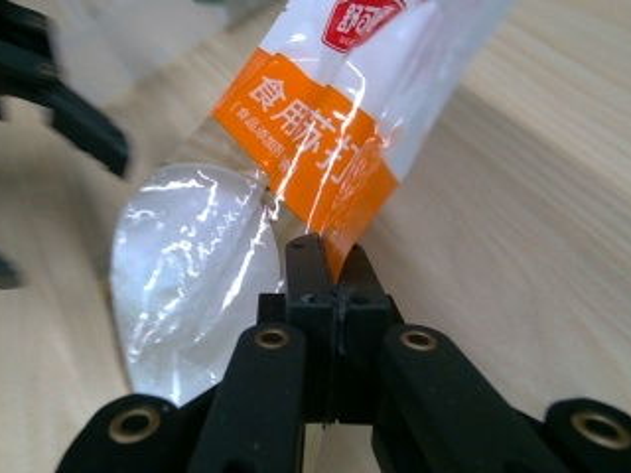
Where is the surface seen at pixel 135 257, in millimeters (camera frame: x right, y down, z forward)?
(-64, 7, 146)

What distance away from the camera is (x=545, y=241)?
0.182 meters

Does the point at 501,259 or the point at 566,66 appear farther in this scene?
the point at 566,66

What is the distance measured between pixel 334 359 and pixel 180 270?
2.89 inches

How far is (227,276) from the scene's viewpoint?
0.409ft

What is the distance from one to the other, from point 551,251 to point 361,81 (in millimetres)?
110

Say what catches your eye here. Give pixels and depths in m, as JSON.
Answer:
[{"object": "slippery pouch", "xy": [324, 138], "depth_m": 0.130}]

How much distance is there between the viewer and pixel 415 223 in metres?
0.195

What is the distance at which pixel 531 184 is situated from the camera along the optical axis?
19.7 centimetres

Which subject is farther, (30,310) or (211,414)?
(30,310)

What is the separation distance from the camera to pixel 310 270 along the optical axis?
0.291 ft

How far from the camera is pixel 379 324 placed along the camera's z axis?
7.7 centimetres

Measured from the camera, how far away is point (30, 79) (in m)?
0.155

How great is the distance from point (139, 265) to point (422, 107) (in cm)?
10.5

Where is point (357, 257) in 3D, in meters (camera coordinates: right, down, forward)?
(0.010, 0.005, 0.101)

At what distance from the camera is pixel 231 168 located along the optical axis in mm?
152

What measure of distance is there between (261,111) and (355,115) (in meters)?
0.052

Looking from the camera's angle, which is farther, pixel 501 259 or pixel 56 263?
pixel 56 263
